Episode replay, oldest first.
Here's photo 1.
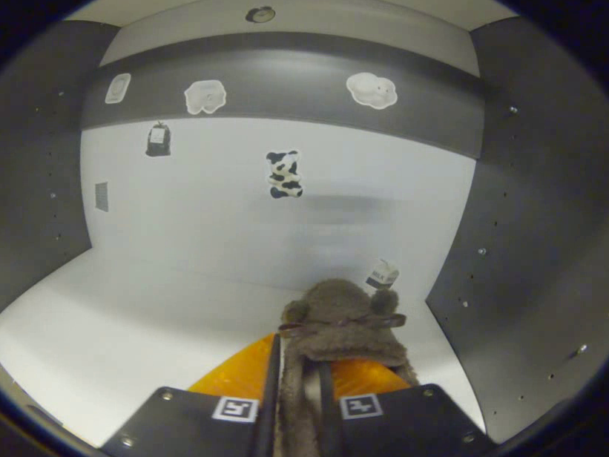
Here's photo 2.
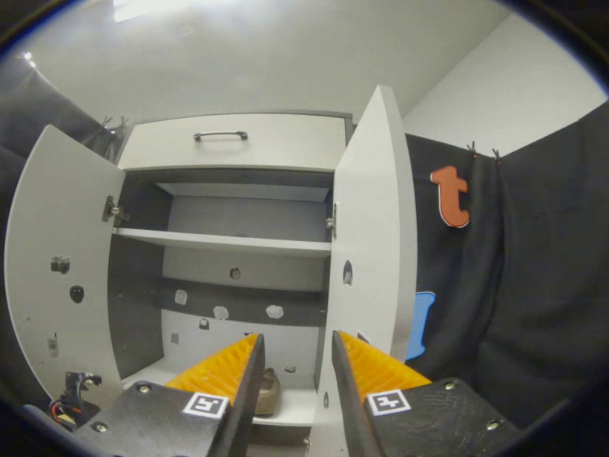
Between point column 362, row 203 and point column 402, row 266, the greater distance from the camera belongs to point column 362, row 203.
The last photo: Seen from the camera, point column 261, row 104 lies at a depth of 1969 mm.
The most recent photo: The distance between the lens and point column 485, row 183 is 775 mm.
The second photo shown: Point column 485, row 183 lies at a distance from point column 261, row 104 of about 2016 mm.
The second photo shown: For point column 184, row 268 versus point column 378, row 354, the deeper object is point column 184, row 268.
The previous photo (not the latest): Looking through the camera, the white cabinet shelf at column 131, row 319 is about 176 mm away.
